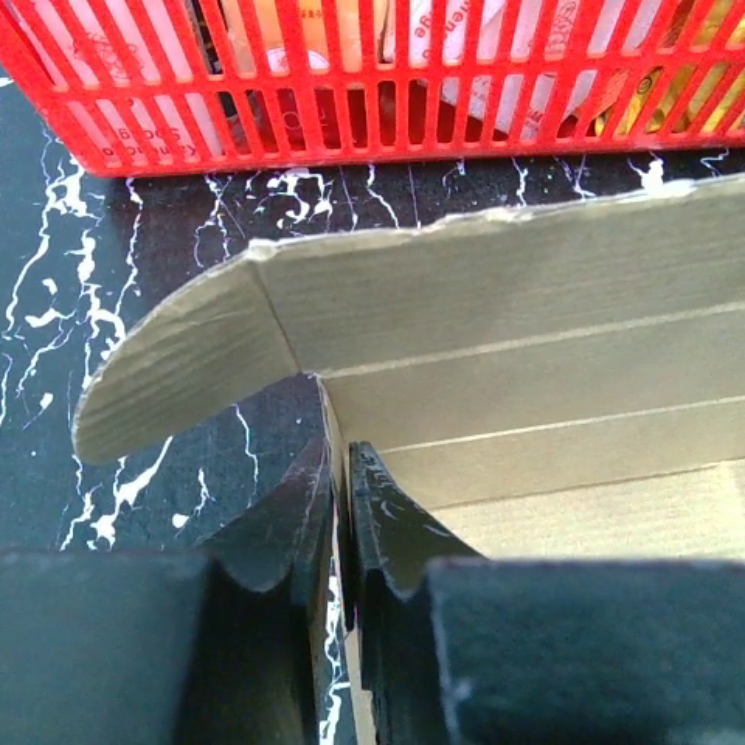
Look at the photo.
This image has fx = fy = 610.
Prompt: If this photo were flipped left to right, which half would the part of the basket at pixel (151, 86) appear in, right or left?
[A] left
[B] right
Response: [B]

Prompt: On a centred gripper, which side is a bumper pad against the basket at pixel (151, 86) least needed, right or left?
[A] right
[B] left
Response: [A]

